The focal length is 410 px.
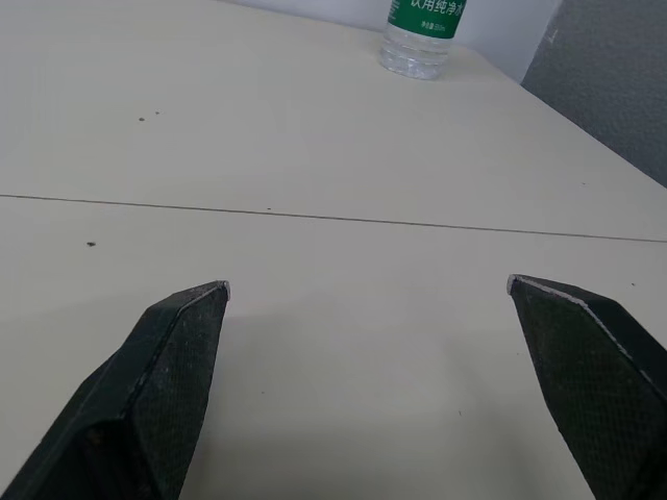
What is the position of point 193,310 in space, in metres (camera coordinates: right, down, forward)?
(-0.028, 0.011, 0.079)

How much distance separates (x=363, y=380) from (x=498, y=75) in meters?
0.450

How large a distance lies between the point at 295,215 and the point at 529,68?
539 mm

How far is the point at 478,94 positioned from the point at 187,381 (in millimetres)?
378

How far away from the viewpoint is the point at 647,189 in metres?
0.288

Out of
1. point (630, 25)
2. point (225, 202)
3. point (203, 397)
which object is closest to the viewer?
point (203, 397)

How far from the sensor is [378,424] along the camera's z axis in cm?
10.7

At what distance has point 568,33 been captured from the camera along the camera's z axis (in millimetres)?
498

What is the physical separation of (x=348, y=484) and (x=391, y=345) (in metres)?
0.043

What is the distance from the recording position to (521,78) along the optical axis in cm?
56.9

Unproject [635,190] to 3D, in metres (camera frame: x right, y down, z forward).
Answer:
(0.210, -0.044, 0.281)

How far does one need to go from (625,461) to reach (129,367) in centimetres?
7.9

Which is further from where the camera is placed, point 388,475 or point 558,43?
point 558,43

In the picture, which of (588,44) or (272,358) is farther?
(588,44)

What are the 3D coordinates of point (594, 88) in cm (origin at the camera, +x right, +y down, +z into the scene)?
(30.1, -19.2, 46.5)

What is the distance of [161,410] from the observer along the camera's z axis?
64mm

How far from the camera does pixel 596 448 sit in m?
0.069

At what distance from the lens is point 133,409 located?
0.187ft

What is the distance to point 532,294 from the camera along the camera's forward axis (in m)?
0.092

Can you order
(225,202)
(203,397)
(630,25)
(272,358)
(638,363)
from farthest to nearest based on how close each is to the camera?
(630,25)
(225,202)
(272,358)
(203,397)
(638,363)

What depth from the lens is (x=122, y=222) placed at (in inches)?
5.69

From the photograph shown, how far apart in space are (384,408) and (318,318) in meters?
0.034

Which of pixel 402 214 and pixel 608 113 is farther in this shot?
pixel 608 113
